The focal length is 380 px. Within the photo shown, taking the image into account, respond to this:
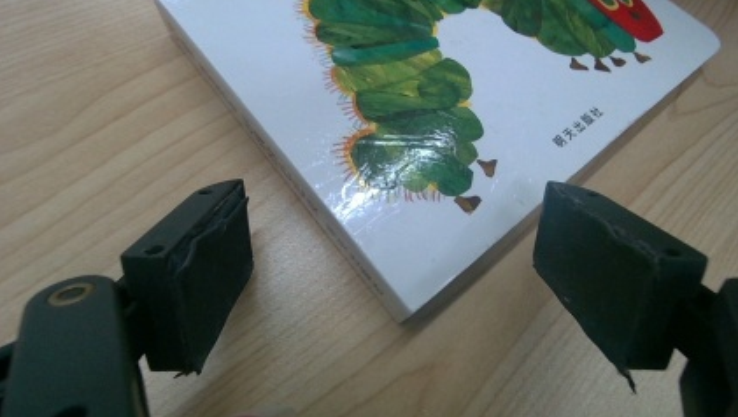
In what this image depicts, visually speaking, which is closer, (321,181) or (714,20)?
(321,181)

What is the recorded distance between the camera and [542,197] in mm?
107

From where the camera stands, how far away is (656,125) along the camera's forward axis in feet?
0.474

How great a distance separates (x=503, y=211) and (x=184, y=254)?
0.258ft

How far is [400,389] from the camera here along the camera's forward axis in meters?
0.095

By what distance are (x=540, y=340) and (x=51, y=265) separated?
132 mm

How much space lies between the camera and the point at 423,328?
10.2 centimetres

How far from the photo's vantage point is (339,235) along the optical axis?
101mm

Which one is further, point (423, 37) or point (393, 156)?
point (423, 37)

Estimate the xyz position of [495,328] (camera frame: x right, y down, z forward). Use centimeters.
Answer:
(3.5, 3.3, 10.5)

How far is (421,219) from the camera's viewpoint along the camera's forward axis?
3.88 inches

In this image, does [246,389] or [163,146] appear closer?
[246,389]

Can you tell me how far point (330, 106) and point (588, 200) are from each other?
0.233ft

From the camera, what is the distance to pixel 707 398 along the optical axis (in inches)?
2.33

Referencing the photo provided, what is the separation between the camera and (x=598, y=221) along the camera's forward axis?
7.5 centimetres

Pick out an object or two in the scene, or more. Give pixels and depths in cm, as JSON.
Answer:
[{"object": "book", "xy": [488, 148], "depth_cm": 11.1}]

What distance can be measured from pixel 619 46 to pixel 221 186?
5.92 inches

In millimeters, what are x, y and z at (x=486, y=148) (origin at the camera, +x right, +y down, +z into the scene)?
(34, -18, 111)
